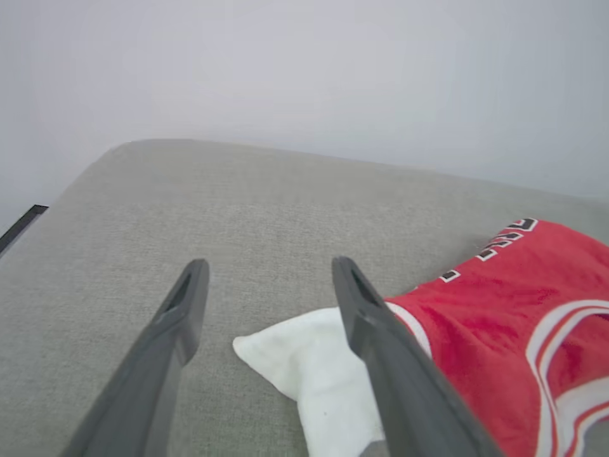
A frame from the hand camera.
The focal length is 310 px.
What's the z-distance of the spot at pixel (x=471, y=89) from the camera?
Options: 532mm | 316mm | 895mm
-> 532mm
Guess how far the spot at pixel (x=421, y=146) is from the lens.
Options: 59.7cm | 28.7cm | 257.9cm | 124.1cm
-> 59.7cm
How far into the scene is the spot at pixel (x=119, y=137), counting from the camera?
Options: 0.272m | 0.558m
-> 0.558m
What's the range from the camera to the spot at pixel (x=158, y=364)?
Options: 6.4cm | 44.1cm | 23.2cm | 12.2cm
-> 6.4cm
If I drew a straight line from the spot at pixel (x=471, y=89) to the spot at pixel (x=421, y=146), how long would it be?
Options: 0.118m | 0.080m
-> 0.118m
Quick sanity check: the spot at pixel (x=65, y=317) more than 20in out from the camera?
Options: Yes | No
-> No
